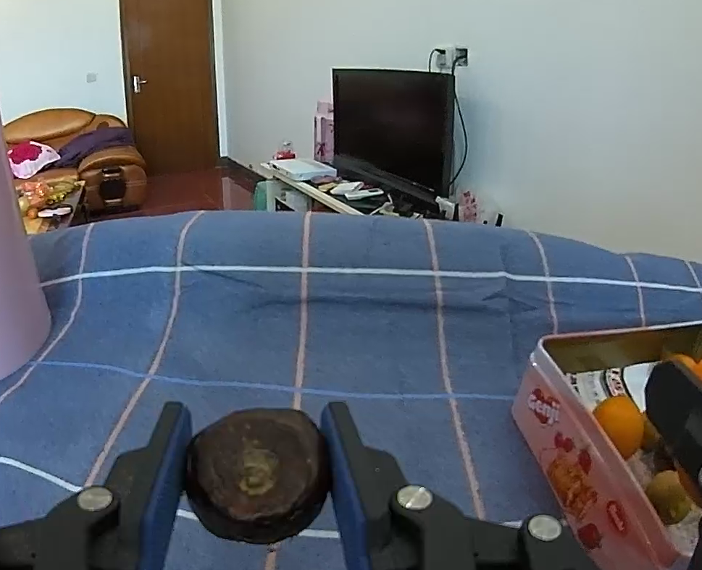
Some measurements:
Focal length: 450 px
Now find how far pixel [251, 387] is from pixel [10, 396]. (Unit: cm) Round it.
approx. 15 cm
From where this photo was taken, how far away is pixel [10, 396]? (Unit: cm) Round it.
approx. 20 cm
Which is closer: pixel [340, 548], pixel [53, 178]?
pixel [340, 548]
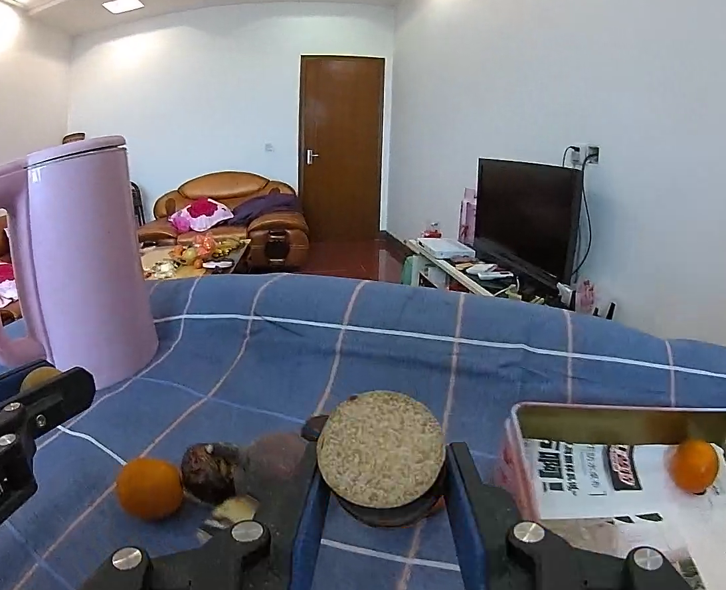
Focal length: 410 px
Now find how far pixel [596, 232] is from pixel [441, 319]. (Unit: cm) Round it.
approx. 140 cm
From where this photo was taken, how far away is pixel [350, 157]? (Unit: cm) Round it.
approx. 420 cm
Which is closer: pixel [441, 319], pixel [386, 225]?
pixel [441, 319]
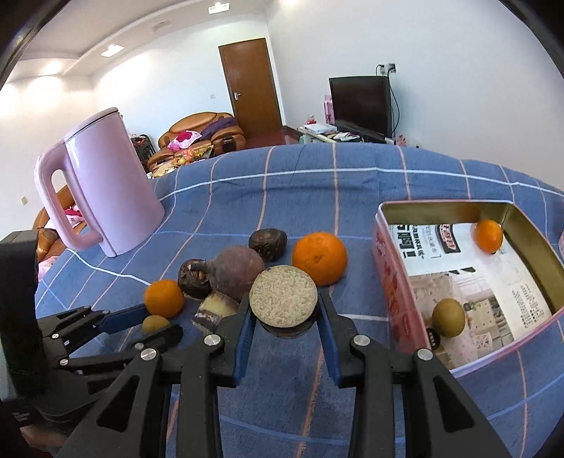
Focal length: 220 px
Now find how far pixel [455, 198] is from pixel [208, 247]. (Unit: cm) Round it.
approx. 31 cm
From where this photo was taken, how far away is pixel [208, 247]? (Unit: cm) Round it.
approx. 24 cm
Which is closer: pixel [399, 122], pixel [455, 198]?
pixel [455, 198]
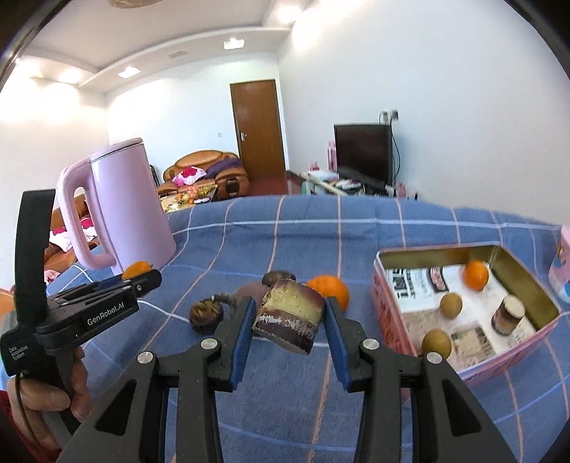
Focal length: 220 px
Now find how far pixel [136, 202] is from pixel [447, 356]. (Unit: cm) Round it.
approx. 42 cm
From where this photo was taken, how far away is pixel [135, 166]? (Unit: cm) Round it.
approx. 25 cm
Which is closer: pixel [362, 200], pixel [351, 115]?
pixel [362, 200]
